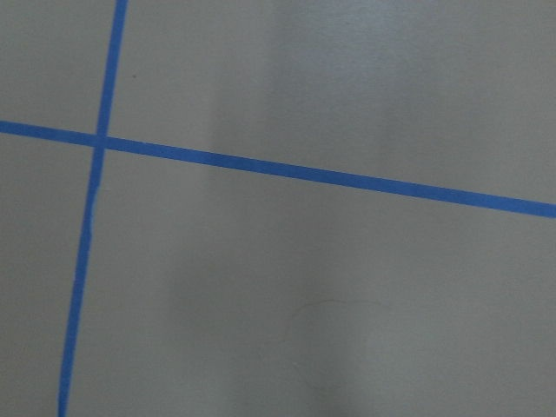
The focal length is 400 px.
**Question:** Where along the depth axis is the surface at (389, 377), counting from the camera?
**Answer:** 12.1 in

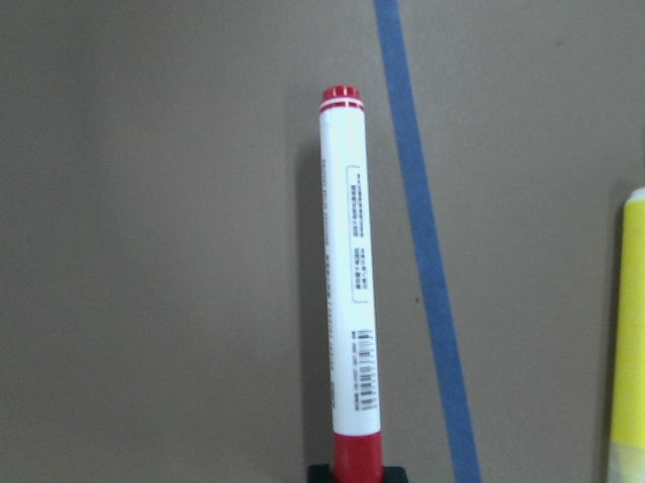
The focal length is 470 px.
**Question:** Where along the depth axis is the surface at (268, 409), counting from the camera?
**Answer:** 6.1 in

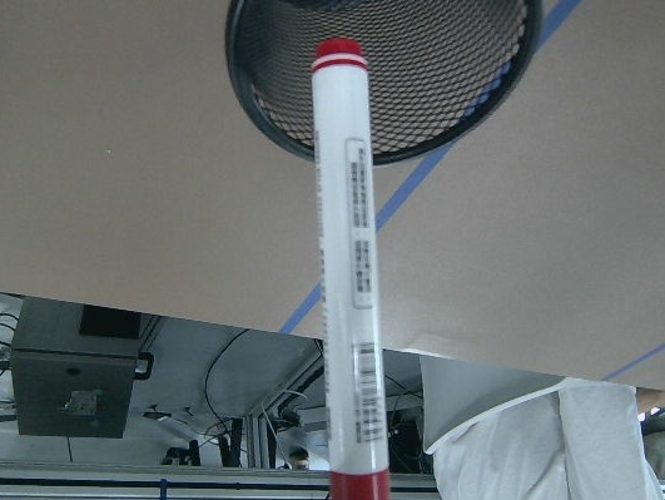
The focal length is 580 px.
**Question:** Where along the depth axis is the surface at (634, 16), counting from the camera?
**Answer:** 11.3 in

